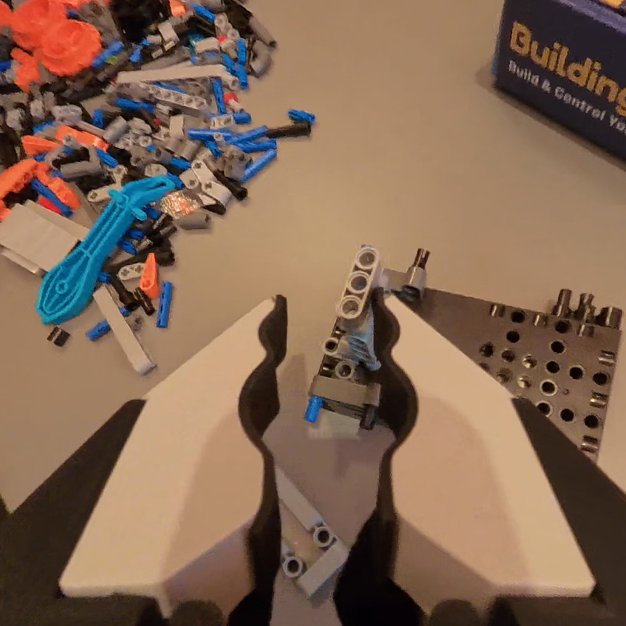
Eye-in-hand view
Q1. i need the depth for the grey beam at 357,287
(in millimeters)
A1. 151 mm

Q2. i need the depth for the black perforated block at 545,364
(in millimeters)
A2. 179 mm

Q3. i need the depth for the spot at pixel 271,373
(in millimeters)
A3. 102 mm

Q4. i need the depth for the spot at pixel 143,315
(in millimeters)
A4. 257 mm

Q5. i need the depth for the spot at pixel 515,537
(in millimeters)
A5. 66 mm

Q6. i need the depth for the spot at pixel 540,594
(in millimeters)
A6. 59 mm

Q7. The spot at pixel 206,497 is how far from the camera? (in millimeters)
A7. 73 mm

